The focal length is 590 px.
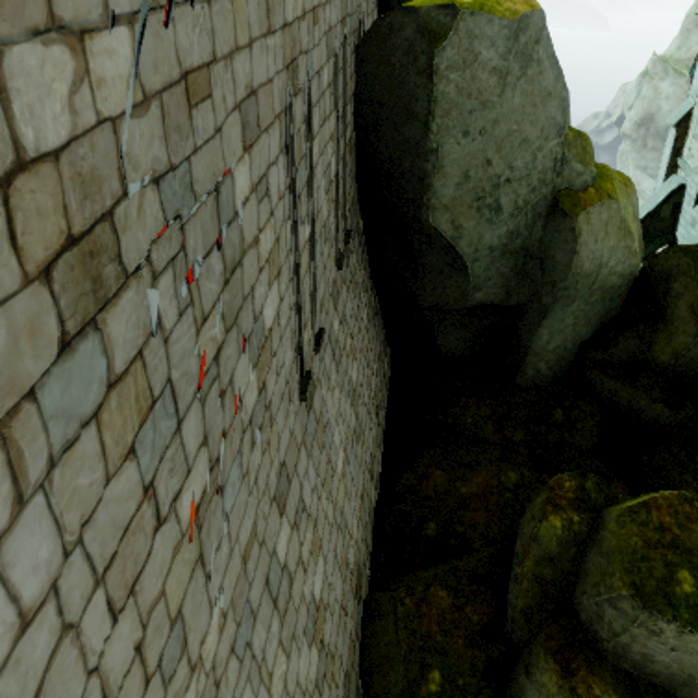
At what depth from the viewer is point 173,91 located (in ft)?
9.59

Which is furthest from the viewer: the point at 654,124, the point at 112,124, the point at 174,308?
the point at 654,124

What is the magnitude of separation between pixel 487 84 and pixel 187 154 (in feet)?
24.3

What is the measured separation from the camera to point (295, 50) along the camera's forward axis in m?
5.50

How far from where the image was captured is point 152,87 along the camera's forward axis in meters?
2.71

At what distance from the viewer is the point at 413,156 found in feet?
32.3

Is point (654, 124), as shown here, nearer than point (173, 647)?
No

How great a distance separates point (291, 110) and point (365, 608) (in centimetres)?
793

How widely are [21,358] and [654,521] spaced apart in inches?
308

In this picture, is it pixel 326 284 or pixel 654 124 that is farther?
pixel 654 124

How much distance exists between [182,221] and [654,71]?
3327 inches

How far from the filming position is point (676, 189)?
2238cm

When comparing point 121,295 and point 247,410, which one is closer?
point 121,295

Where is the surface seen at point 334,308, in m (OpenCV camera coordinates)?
(-0.21, -0.72, 9.61)

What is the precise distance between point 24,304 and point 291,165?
13.9ft

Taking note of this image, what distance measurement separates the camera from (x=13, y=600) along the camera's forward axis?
2.27m

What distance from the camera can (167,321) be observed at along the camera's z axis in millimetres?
3221

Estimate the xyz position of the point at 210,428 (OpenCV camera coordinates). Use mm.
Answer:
(-893, 480, 4150)

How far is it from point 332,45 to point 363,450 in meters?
6.98

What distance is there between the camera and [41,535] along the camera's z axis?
237 cm

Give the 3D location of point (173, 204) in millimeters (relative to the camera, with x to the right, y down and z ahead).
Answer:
(-912, -774, 3122)

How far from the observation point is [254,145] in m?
4.47

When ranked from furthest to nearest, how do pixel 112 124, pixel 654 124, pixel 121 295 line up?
pixel 654 124
pixel 121 295
pixel 112 124
